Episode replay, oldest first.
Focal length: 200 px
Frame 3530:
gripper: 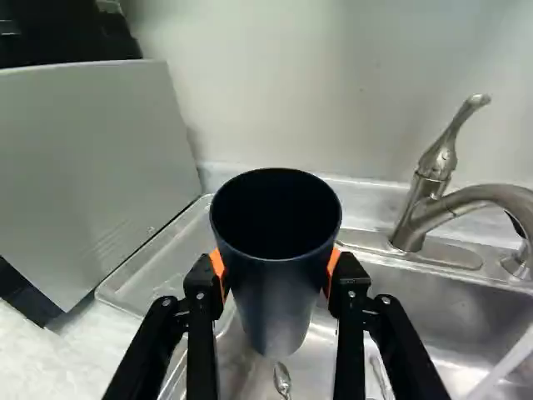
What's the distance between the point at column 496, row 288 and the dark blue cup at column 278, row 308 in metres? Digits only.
0.436
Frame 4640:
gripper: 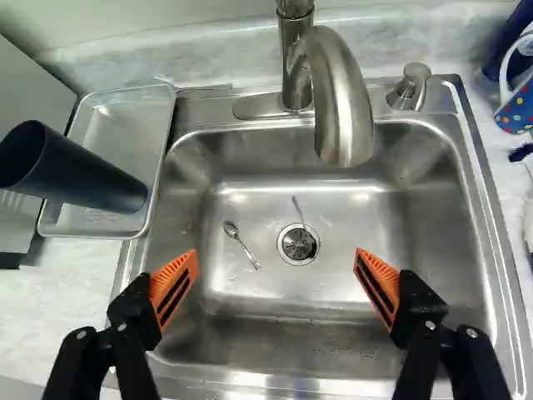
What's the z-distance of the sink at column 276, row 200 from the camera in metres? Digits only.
0.551
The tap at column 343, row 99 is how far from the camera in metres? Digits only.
0.155
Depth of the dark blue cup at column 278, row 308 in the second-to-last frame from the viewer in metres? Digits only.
0.117
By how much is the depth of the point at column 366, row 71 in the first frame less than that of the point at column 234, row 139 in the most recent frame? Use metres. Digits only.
0.076
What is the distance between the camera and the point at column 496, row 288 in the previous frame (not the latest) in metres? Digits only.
0.325
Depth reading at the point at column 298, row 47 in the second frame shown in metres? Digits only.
0.233
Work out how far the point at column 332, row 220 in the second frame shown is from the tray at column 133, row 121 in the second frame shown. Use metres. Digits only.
0.520
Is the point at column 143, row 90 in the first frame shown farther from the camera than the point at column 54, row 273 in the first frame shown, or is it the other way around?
point at column 143, row 90 in the first frame shown
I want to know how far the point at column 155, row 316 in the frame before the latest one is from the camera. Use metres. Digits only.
0.110
